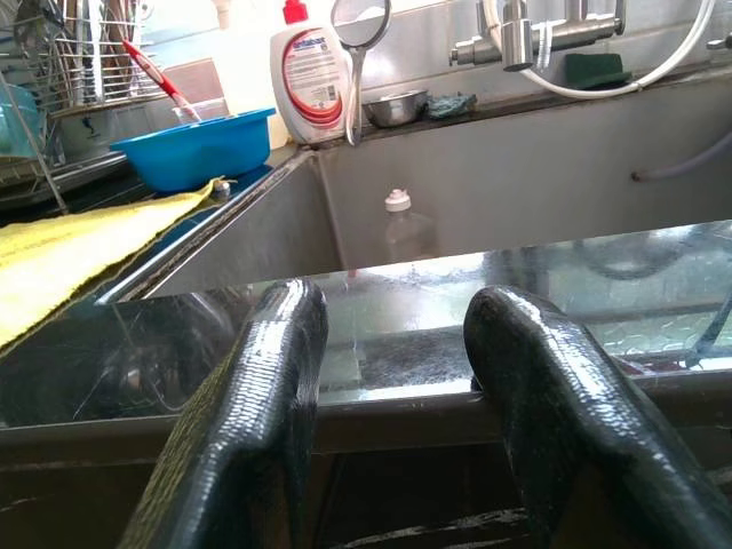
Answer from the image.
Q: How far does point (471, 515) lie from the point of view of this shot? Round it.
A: 12 centimeters
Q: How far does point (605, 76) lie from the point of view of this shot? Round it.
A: 52 centimeters
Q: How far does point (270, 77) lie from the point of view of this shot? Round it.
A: 55 centimeters
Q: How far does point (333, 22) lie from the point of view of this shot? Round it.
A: 56 centimeters
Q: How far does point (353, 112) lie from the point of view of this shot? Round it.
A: 56 centimeters
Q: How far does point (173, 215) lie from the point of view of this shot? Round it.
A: 35 centimeters
